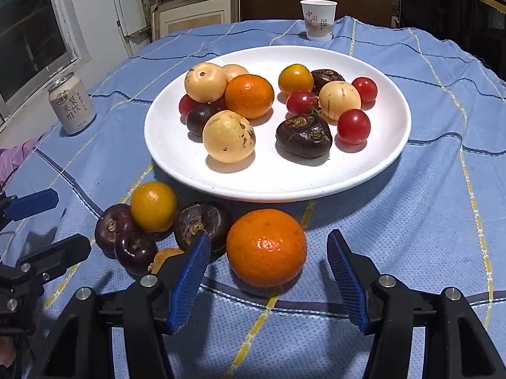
Question: Give a pixel on the white oval plate, and its distance along the optical axis in centimetres. It may not be in the frame, in which case answer None.
Answer: (392,150), 16 centimetres

Question: Find a blue checked tablecloth. Give the pixel, then the depth in centimetres. It may not be in the frame, in which case answer None.
Answer: (462,220), 14 centimetres

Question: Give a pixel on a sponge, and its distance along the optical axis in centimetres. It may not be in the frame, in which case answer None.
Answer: None

Question: Give a pixel on a round orange mandarin, and its distance along the optical axis in centimetres. It may not be in the frame, in which case answer None.
Answer: (266,247), 12 centimetres

